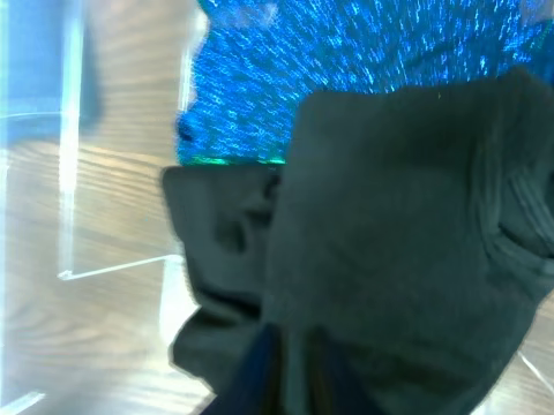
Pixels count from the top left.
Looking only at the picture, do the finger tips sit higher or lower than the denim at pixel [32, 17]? Lower
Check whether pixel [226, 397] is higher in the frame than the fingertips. No
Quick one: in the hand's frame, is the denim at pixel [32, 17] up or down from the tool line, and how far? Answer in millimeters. Up by 84 millimeters
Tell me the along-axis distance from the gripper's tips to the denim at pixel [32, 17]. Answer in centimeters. Around 23.5 centimeters
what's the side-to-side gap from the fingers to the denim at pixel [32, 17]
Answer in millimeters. Left by 194 millimeters
